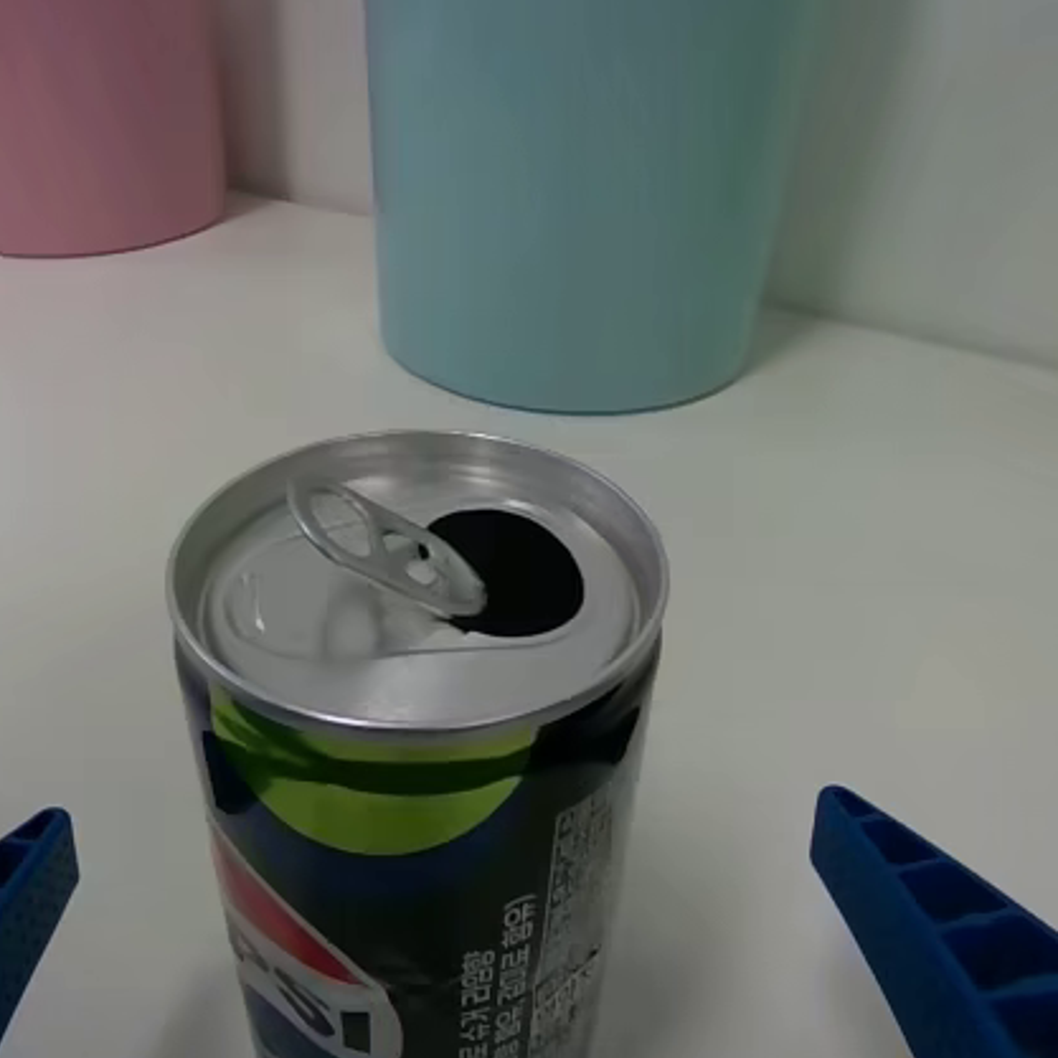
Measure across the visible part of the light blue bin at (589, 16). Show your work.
Physical size ≈ 13.7 cm
Edge pixels: (371, 68), (797, 68)
Apparent size = 797 - 371 = 426 px
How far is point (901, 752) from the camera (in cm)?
22.2
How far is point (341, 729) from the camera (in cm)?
8.6
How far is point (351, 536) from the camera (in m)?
0.110
